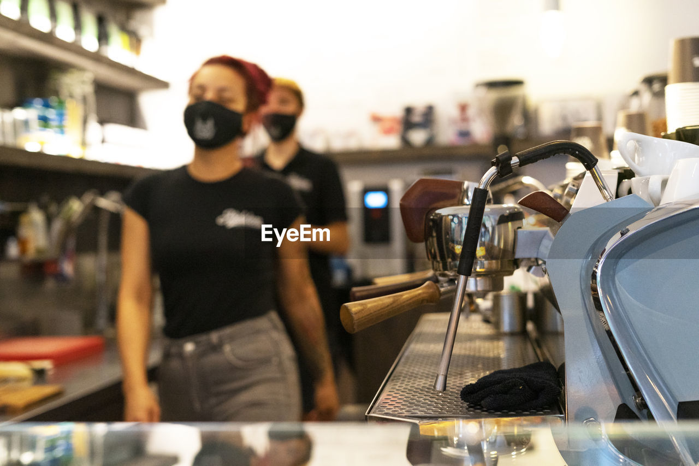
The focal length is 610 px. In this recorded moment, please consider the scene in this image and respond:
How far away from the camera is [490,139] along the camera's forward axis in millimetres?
2975

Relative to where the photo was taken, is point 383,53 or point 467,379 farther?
point 383,53

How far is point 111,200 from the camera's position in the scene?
9.02 feet

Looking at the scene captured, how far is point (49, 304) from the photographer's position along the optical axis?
2.41 meters

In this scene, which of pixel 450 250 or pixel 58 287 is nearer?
pixel 450 250

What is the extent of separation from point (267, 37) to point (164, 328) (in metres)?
2.31

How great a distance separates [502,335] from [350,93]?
251 centimetres

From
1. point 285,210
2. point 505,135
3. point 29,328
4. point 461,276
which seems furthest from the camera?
point 505,135

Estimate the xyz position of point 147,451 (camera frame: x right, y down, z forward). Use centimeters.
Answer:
(-17, 18, 51)

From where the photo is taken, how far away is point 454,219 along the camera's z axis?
617 millimetres

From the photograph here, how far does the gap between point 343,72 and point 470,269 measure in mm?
2826

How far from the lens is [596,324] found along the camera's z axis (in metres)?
0.53

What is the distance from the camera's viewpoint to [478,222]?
568mm

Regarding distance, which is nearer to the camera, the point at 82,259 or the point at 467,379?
the point at 467,379

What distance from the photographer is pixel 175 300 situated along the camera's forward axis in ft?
4.32

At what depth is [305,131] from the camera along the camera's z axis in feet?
10.6

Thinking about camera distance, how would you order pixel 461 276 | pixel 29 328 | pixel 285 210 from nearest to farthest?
pixel 461 276, pixel 285 210, pixel 29 328

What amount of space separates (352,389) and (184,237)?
3.37 feet

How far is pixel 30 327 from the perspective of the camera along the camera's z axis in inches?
89.3

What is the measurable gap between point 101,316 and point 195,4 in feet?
5.59

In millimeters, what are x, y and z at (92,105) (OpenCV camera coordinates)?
(-1130, -559, 2684)

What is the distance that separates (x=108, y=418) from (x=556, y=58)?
2558 mm

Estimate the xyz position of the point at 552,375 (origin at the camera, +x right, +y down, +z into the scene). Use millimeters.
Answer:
(198, 139, 596)
